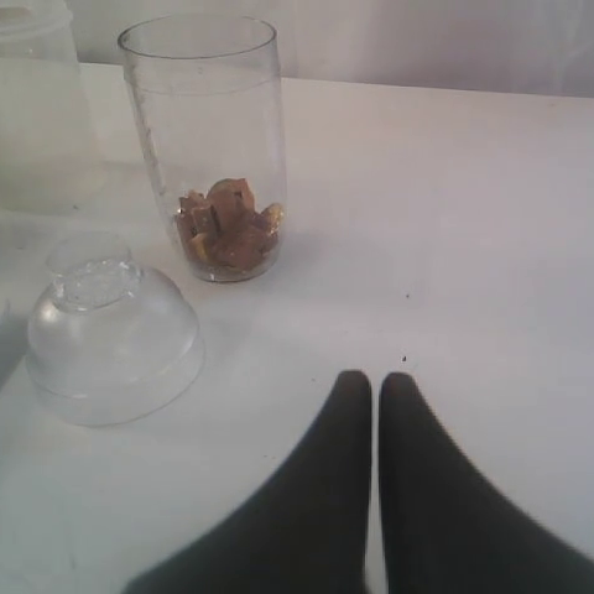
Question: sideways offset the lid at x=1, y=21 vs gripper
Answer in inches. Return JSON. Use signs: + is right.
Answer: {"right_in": -9.6}

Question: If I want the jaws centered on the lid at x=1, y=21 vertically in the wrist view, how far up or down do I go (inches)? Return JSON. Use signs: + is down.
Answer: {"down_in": -3.5}

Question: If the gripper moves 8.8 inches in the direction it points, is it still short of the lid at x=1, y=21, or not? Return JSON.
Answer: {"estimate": true}

